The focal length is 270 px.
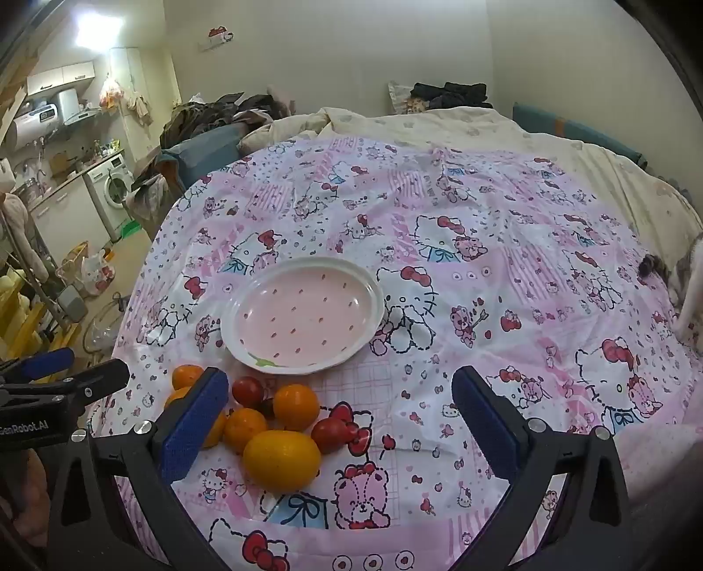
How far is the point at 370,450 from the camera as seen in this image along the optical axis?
0.201 m

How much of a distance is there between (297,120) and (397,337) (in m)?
0.989

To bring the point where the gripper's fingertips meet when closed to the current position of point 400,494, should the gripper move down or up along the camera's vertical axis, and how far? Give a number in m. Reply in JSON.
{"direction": "down", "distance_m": 0.116}

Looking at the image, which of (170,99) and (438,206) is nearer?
(438,206)

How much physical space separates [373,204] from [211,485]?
49.5 centimetres

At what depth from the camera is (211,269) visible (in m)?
0.410

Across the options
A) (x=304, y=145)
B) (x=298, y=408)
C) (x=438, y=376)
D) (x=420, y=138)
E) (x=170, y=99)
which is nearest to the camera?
(x=298, y=408)

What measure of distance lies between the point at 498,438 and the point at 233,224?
559 mm

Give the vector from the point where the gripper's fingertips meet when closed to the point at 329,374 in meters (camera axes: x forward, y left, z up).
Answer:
(0.142, 0.013, -0.048)

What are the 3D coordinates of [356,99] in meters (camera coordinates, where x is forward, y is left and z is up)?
(1.314, -0.093, 1.141)

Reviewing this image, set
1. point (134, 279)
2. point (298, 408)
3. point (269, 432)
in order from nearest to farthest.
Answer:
point (269, 432) < point (298, 408) < point (134, 279)

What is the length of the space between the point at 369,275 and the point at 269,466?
0.830 ft

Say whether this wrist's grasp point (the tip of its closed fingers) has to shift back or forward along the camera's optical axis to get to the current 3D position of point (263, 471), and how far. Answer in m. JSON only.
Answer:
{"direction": "forward", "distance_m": 0.032}

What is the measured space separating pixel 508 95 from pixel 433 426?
1.769m

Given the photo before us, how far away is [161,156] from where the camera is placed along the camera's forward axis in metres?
0.452

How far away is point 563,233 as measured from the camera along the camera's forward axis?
36.8 centimetres

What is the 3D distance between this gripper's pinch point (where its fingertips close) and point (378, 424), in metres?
0.123

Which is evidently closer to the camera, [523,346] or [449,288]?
[523,346]

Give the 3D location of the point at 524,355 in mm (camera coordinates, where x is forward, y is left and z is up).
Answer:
(247, -205, -70)

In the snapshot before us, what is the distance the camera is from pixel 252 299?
35.7 cm

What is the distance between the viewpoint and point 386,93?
1294 mm

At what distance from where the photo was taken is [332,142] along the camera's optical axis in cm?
76.3

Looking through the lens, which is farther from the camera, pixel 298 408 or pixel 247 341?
pixel 247 341

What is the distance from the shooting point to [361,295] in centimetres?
34.5

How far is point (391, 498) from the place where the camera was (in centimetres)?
15.9

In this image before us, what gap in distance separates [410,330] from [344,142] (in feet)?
2.260

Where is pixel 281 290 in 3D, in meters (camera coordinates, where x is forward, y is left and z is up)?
(0.380, 0.084, 0.004)
